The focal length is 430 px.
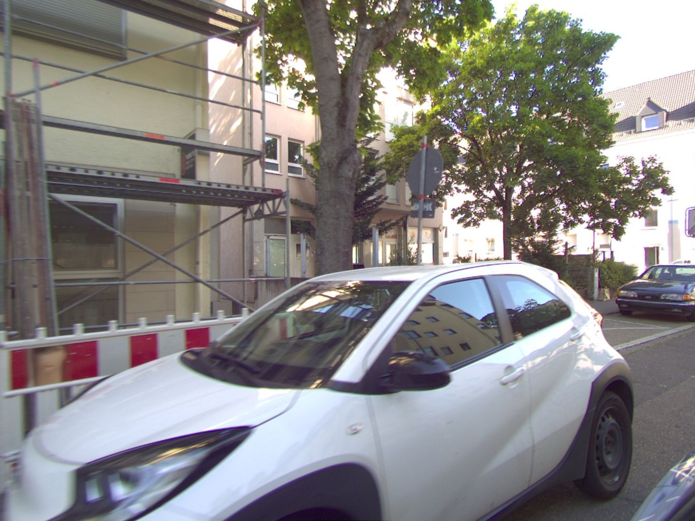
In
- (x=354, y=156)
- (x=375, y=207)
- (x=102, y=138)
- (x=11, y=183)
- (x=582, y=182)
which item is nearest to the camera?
(x=11, y=183)

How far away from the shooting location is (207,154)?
7.18 meters

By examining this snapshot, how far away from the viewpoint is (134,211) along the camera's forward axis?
6461 mm

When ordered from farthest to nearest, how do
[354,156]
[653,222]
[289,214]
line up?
[653,222] > [289,214] > [354,156]

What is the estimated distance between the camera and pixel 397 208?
20696 millimetres

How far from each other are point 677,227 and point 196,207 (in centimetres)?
3759

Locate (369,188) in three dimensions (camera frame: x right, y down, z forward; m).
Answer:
(0.78, -2.55, 15.83)

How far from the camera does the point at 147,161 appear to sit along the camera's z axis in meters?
6.59

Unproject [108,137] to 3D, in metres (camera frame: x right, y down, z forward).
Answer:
(-3.52, -1.74, 6.26)

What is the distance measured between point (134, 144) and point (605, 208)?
16.0 metres

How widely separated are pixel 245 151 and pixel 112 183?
75.1 inches

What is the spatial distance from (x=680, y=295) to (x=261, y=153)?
426 inches

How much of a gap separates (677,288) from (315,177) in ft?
40.8

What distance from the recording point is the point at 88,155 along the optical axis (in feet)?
20.0

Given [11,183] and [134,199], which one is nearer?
[11,183]

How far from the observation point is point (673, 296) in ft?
35.6

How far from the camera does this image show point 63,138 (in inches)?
232

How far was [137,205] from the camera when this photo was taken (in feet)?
21.3

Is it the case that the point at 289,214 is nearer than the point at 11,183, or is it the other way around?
the point at 11,183

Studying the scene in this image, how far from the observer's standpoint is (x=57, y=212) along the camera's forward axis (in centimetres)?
595

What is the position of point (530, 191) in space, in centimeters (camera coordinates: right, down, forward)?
(883, -322, 2100)

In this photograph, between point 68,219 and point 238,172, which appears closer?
point 68,219

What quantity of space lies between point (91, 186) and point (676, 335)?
34.7 ft
